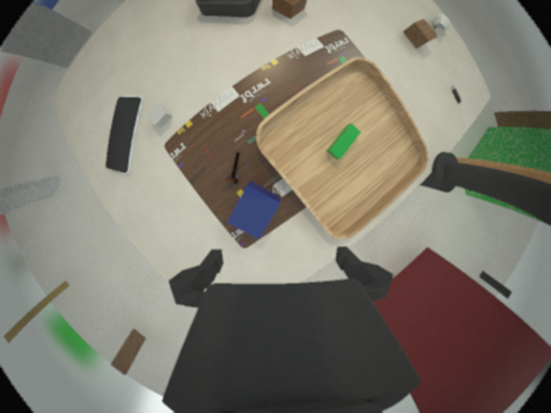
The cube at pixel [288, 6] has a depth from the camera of 21.1 cm.
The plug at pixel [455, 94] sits 27.0 cm from the camera.
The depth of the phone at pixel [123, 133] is 27.8 cm.
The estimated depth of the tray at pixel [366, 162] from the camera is 31.5 cm.
